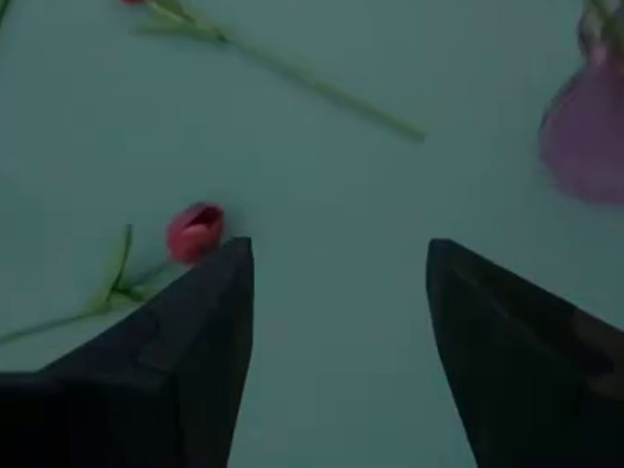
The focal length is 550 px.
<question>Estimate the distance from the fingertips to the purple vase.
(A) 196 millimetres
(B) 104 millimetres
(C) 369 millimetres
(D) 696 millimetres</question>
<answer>(A) 196 millimetres</answer>
